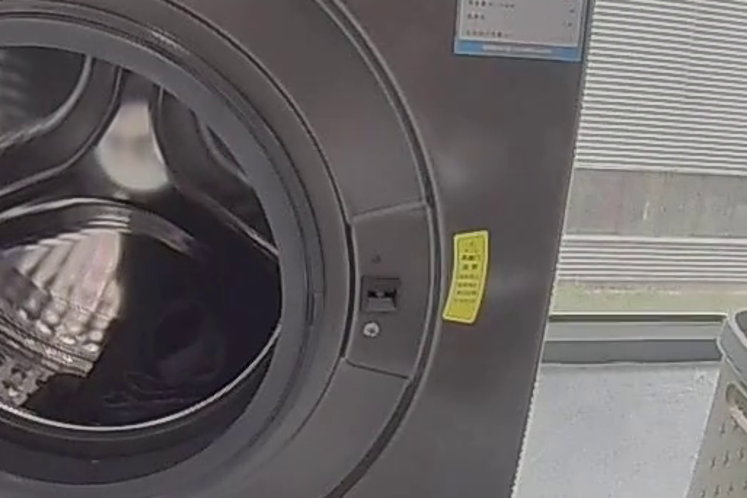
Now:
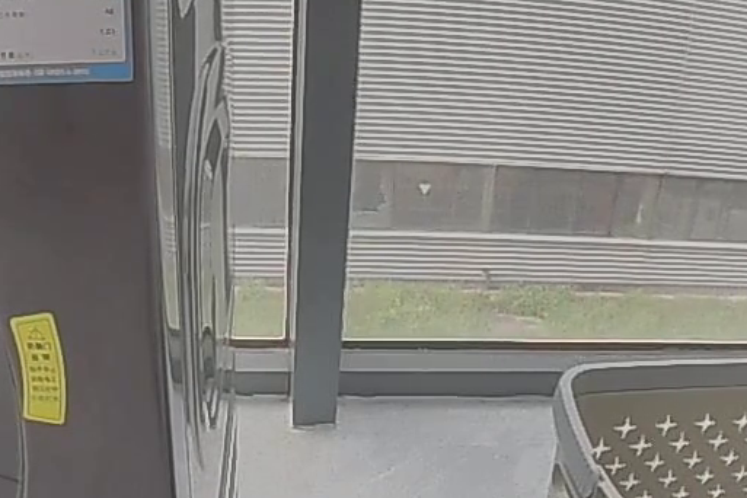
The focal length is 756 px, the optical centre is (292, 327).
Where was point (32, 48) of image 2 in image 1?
[514, 31]
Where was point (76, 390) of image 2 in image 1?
[488, 297]
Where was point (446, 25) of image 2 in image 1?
hidden
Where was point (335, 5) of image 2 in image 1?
hidden
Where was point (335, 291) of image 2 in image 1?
hidden
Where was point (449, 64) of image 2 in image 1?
hidden
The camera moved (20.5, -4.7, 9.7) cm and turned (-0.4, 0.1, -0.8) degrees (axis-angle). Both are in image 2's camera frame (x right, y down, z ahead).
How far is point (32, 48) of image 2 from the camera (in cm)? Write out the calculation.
In image 1: (514, 31)
Lens distortion: too large to triangulate
Estimated depth ≈ 25.3 cm
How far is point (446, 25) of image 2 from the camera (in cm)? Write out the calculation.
In image 1: hidden, so can't triangulate
Estimated depth ≈ 100.7 cm
